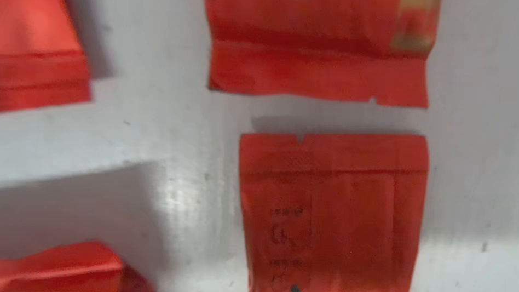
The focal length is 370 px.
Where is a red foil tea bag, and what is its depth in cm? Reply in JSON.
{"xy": [330, 192], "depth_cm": 10.3}
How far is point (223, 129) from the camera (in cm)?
10.5
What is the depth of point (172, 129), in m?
0.10
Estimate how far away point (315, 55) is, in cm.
9.1
